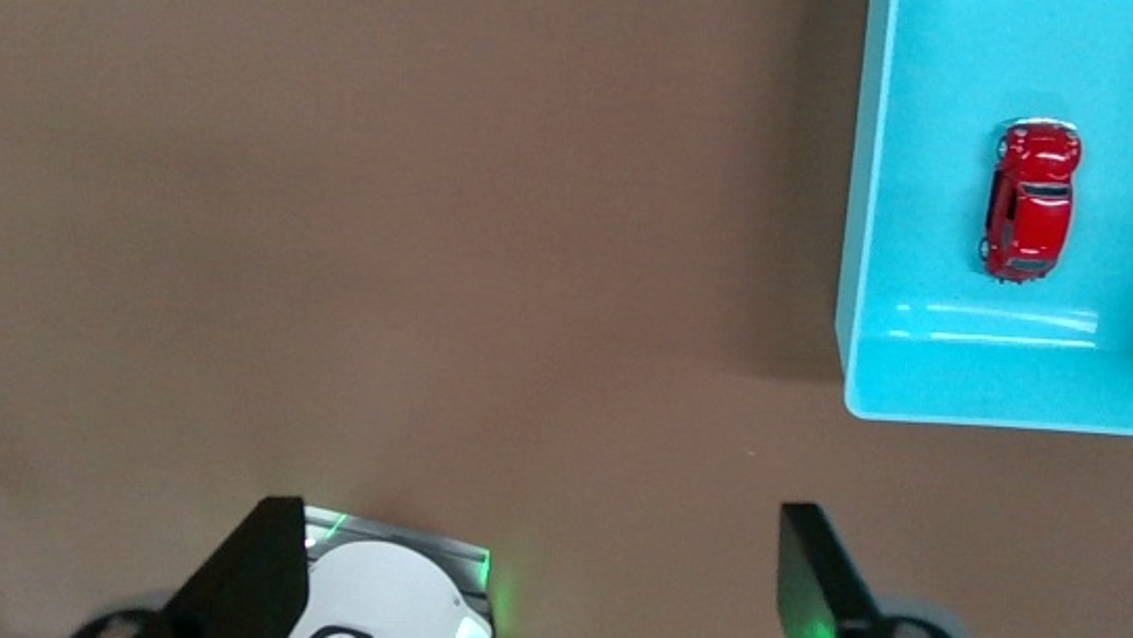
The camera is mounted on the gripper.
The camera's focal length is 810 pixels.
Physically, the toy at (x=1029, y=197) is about 10.4 cm in length.
